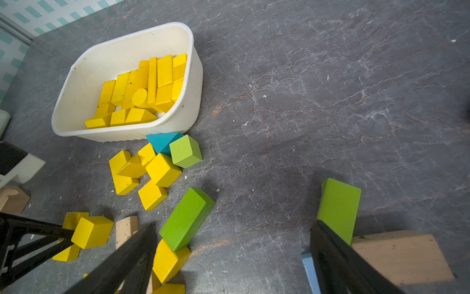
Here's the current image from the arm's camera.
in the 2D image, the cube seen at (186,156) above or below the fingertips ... above
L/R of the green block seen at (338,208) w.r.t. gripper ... right
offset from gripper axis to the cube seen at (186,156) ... 2 inches left, 1 inch down
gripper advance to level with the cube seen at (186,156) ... 5 inches
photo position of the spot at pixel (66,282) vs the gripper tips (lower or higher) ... lower
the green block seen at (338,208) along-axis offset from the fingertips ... 2 inches
